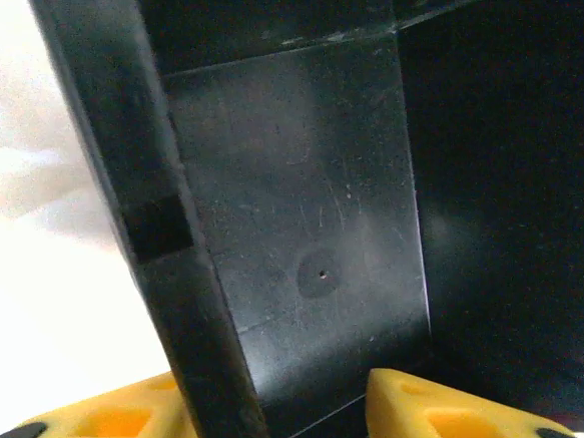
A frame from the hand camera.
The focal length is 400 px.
Across and up/down, how far is the black plastic bin at (353, 185) from where the TCP is pointing?
22mm to the right and 28mm up in the end effector's frame.
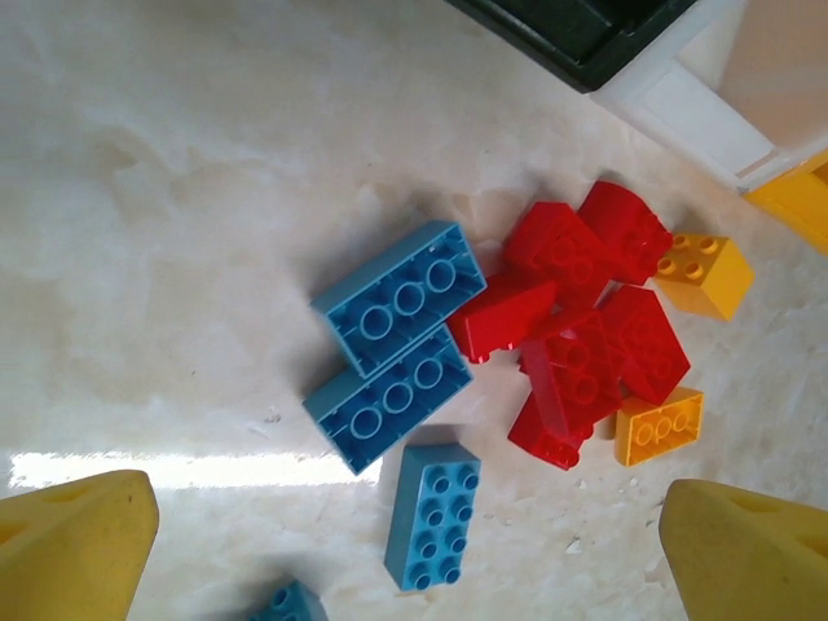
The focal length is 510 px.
Across and up/down, how far is the black plastic bin at (585, 39) from where the TCP is pointing?
65mm to the right and 82mm up in the end effector's frame.
